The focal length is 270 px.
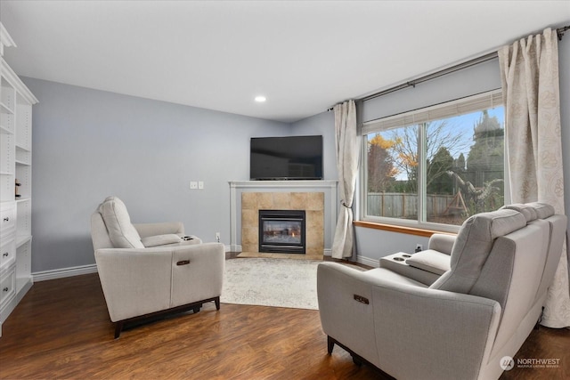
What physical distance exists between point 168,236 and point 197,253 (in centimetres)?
111

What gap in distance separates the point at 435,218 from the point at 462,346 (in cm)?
238

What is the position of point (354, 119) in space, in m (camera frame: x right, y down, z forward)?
(1.00, -1.01, 3.87)

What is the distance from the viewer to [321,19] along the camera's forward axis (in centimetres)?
203

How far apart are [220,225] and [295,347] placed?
2900mm

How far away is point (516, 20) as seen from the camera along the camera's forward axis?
6.75ft

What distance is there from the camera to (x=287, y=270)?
11.7 feet

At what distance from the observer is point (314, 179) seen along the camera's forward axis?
180 inches

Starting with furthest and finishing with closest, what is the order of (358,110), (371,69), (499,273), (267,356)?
(358,110) > (371,69) > (267,356) > (499,273)

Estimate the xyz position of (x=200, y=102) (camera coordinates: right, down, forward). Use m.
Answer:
(-1.25, -1.30, 4.02)

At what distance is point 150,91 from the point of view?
3.52 metres

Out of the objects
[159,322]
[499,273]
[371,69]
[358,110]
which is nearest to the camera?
[499,273]

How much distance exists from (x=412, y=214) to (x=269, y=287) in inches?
79.2

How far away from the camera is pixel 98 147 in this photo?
3516 millimetres

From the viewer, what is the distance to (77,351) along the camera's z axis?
1813 millimetres

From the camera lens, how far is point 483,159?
2801 millimetres

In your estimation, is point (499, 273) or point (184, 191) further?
point (184, 191)

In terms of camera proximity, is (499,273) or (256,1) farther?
(256,1)

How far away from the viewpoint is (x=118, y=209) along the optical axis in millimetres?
2258

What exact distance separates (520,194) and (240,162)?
3709 mm

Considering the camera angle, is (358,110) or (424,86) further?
(358,110)

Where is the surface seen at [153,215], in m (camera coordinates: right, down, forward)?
(-1.89, 0.37, 3.88)

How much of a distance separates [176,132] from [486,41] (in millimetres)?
3820
